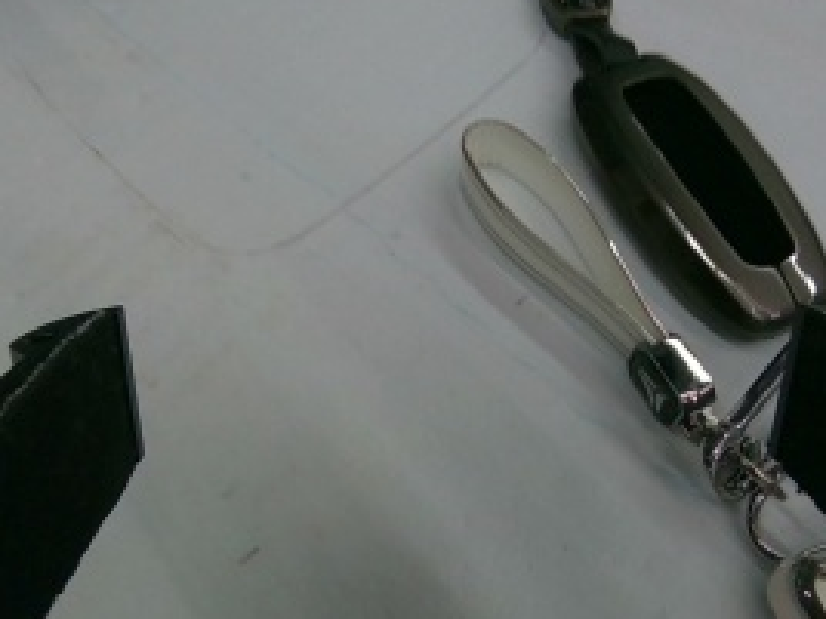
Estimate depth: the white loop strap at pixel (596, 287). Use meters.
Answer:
0.154 meters
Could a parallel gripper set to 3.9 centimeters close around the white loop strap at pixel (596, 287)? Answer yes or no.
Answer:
yes
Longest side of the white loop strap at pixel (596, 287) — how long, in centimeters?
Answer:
7.2 centimeters
